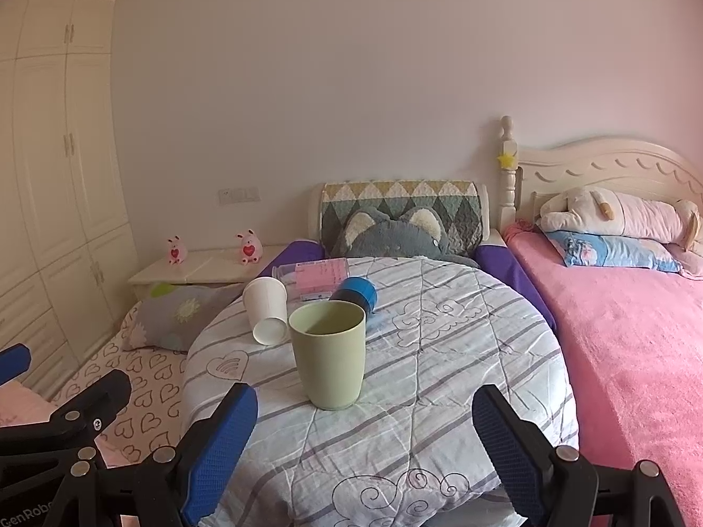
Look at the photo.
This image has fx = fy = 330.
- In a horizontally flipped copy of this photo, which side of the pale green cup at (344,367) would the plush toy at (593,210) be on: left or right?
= left
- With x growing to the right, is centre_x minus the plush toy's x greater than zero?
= no
